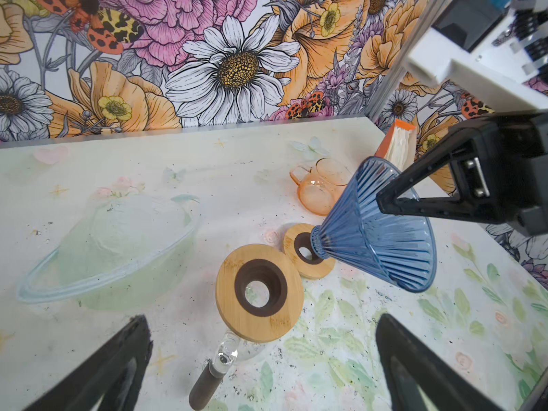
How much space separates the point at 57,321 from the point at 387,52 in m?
0.97

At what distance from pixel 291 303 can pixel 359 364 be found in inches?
7.47

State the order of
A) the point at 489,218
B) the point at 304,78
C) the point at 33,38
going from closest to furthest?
the point at 489,218 → the point at 33,38 → the point at 304,78

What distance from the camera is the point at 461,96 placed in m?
0.68

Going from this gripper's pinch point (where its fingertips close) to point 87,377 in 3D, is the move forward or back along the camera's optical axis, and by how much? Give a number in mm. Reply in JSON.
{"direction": "back", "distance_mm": 33}

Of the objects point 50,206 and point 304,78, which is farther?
point 304,78

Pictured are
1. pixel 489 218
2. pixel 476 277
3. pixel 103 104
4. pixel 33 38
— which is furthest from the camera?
pixel 476 277

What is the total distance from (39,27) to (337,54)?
64.6 centimetres

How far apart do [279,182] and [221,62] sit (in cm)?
29.1

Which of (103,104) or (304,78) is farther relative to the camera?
(304,78)

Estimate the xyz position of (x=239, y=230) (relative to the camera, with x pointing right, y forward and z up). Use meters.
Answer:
(-0.067, 0.437, -0.043)

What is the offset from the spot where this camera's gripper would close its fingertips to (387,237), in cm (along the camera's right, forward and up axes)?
(10.4, 11.4, 2.2)

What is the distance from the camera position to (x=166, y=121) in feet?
1.84

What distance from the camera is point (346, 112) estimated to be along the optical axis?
33.71 inches

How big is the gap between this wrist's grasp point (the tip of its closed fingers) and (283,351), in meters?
0.29

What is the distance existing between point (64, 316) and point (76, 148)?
316 mm

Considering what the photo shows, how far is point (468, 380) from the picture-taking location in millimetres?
390

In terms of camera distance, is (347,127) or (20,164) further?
(347,127)

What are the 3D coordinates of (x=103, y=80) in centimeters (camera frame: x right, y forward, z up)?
(-34.2, 44.0, 23.3)

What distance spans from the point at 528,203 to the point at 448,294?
42.0 cm

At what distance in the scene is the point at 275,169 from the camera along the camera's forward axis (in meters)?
0.57

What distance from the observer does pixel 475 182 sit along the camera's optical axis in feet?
0.55

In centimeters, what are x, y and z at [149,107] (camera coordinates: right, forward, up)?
(-29.0, 51.8, 21.4)

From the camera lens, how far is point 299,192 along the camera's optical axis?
52.1 centimetres

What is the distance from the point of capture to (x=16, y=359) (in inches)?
10.22

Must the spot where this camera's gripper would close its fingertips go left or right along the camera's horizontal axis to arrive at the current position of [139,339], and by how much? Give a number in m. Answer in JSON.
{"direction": "left", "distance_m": 0.045}

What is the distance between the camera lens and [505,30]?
15.5 cm
